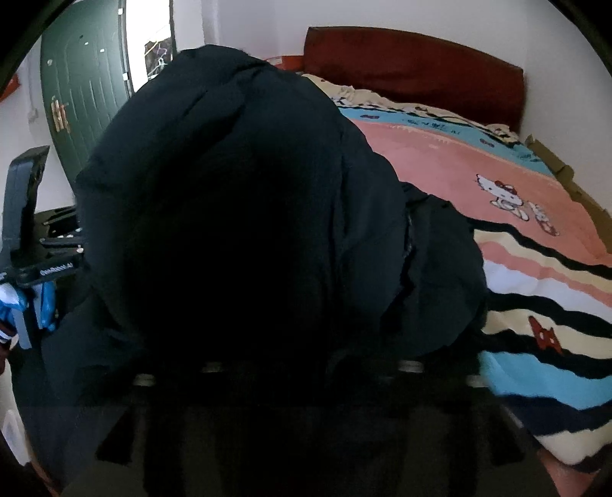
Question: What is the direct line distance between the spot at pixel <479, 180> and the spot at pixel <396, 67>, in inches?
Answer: 43

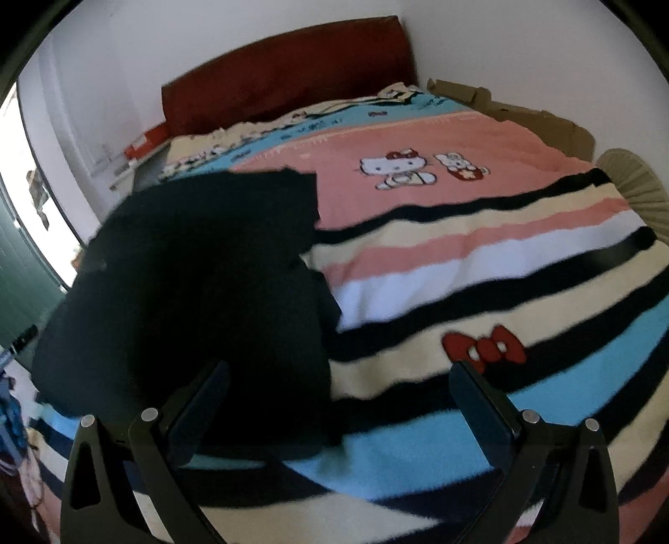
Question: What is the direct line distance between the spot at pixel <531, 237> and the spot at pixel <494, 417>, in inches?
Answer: 12

